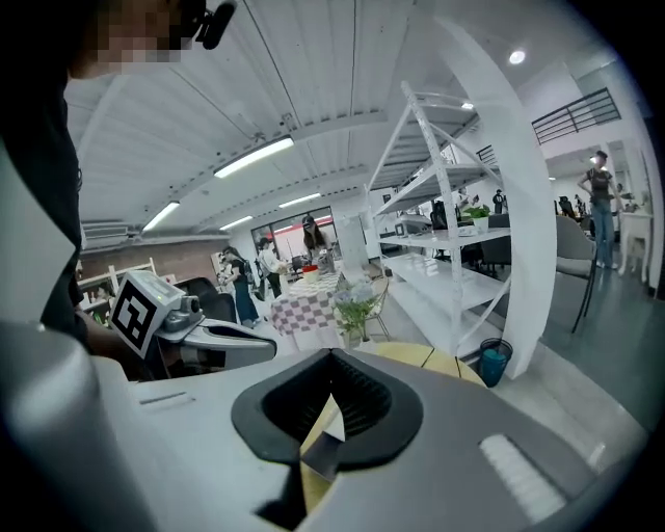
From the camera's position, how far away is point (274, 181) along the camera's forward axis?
330.1cm

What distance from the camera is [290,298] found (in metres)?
1.401

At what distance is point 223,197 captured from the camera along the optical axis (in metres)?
3.162

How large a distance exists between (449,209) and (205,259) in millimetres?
5358

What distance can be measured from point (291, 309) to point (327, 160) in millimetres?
3188

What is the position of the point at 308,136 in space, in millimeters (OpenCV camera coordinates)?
(-351, -1913, 1811)

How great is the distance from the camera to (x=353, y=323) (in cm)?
49.9

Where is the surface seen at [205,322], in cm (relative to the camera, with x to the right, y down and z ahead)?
(-18.3, 7.3, 18.4)

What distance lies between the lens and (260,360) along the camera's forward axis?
163mm

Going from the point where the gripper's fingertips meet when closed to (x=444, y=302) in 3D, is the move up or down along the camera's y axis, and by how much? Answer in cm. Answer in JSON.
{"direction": "down", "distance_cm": 16.9}

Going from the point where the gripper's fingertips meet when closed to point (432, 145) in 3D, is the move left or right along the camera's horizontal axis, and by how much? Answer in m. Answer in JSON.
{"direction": "right", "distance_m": 0.527}

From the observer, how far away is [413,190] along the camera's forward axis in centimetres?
107.3

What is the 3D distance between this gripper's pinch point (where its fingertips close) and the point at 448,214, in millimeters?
908

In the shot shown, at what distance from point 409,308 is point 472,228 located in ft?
4.432

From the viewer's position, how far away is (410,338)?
5.127 ft

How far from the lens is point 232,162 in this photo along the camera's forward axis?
162.1 centimetres

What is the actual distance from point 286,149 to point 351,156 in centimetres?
150.1

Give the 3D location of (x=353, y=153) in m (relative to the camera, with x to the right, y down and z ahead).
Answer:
(0.447, -2.534, 2.884)

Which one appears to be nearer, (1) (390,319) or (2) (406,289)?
(1) (390,319)

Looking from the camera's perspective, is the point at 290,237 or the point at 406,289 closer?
the point at 406,289

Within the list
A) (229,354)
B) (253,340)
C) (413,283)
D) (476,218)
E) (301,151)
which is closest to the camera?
(229,354)

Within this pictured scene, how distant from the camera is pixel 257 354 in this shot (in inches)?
6.45

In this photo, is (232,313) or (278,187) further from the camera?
(278,187)

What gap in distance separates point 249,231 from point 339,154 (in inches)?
127.09

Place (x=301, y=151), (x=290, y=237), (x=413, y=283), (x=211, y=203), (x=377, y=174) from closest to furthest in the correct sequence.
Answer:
(x=413, y=283), (x=377, y=174), (x=301, y=151), (x=211, y=203), (x=290, y=237)

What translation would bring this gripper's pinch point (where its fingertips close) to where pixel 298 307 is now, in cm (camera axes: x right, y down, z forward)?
(-30.4, 27.0, 128.9)

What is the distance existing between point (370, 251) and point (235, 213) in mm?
4573
